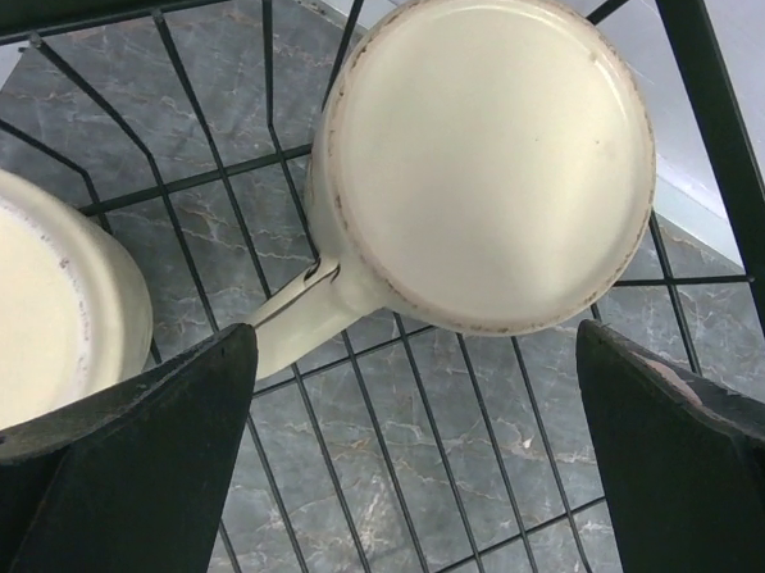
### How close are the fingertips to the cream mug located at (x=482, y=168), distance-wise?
Around 5 cm

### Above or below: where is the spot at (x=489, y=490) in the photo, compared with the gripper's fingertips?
Below

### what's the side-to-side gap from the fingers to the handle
Left 3 cm

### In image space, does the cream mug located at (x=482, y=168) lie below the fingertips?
No

